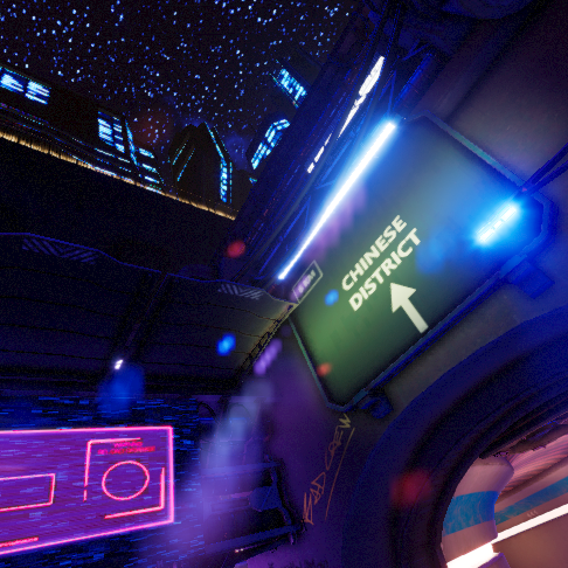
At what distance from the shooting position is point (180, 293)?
9619 millimetres

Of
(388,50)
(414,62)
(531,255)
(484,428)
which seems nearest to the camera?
(531,255)

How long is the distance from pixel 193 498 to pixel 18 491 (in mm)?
4289

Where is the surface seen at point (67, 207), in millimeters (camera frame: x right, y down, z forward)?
(-36388, -12537, 64563)

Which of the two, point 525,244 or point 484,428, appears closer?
point 525,244

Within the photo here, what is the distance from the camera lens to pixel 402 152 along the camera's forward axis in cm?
1133

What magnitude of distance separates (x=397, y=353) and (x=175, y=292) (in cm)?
604

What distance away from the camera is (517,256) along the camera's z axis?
25.9ft

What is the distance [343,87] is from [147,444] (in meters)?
38.1

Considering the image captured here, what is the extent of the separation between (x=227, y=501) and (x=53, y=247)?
8971 mm

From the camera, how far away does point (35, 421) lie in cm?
897

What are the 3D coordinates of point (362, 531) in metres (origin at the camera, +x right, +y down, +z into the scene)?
(2.51, 7.87, 11.18)

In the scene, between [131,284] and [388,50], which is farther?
[388,50]

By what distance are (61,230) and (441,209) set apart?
71072 millimetres

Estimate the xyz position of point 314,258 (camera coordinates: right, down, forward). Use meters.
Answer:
(1.11, -0.84, 13.47)

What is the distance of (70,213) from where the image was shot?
6508 centimetres

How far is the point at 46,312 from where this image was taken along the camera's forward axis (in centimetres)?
871

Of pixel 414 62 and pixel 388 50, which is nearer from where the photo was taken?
pixel 388 50

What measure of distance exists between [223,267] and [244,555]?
14689 millimetres

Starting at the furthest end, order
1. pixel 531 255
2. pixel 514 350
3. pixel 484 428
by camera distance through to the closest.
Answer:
1. pixel 484 428
2. pixel 514 350
3. pixel 531 255

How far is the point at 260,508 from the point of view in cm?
1163

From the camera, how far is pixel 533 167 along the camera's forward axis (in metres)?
8.91

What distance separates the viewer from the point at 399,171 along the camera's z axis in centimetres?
1127
